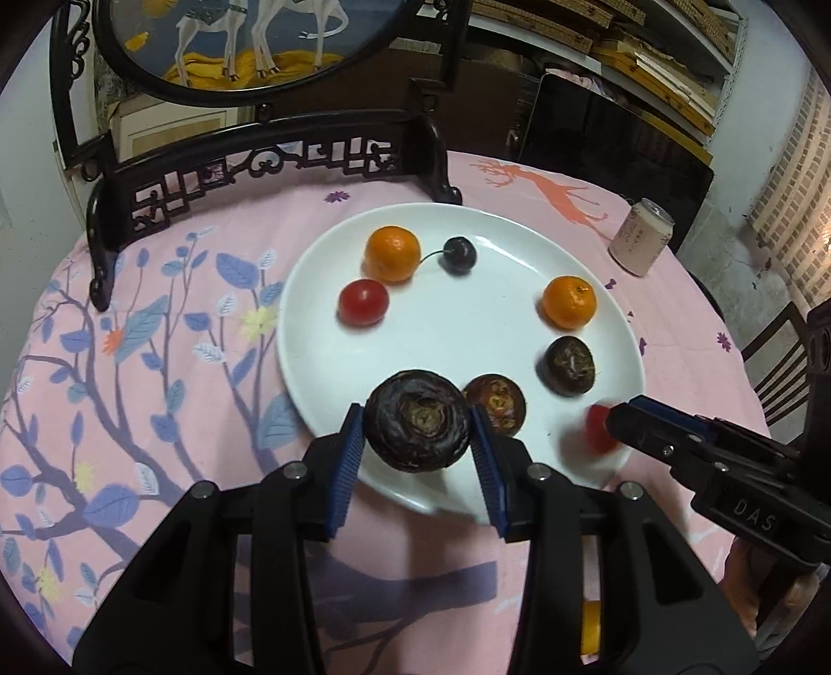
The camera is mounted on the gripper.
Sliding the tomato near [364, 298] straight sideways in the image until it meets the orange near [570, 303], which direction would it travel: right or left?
right
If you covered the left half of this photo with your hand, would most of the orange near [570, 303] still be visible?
yes
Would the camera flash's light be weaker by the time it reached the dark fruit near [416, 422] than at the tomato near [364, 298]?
no
